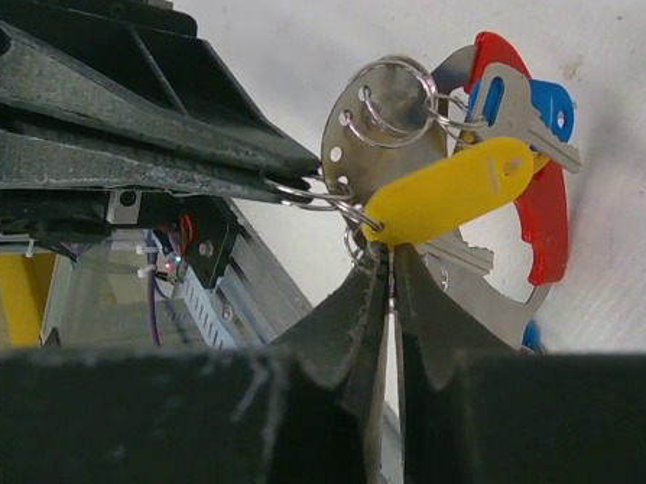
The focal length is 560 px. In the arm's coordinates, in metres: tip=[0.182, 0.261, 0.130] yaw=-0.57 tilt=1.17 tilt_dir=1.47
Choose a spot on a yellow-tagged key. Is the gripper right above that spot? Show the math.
Yellow-tagged key: pixel (447, 194)
Spot straight below the gripper: (475, 251)
Error right in the picture ≈ 0.014 m, after correcting for the viewing angle (in raw pixels, the point is left of the landing spot)
Error up in the picture ≈ 0.015 m
Picture right, in the arm's axes = (cos(yaw), sin(yaw)) = (cos(-0.57), sin(-0.57)) = (0.842, -0.540)
Picture up, in the arm's axes = (-sin(yaw), cos(yaw)) = (0.540, 0.842)
Move = error right * picture right + error up * picture up = 0.014 * (0.842, -0.540) + 0.015 * (0.540, 0.842) = (0.020, 0.005) m
New position = tip + move = (0.182, 0.261) + (0.020, 0.005) = (0.202, 0.266) m
Length of the move = sqrt(0.020^2 + 0.005^2) = 0.021 m
Lined up (within 0.02 m)? 0.021 >= 0.02, so no
